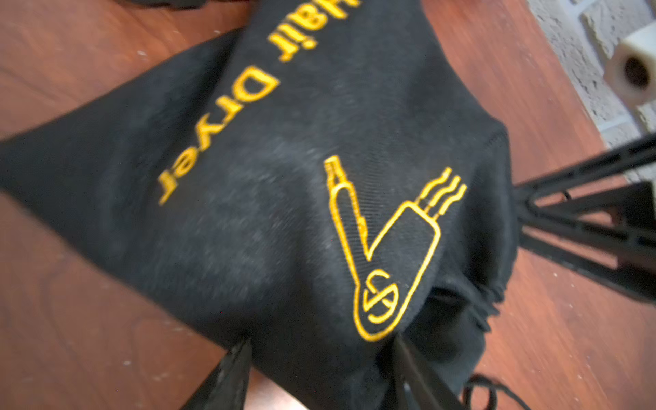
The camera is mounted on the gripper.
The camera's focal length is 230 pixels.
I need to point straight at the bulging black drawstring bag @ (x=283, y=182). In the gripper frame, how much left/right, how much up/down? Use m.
0.016 metres to the left, 0.056 metres up
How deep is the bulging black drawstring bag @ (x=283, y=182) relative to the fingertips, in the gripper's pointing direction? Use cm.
2.6 centimetres
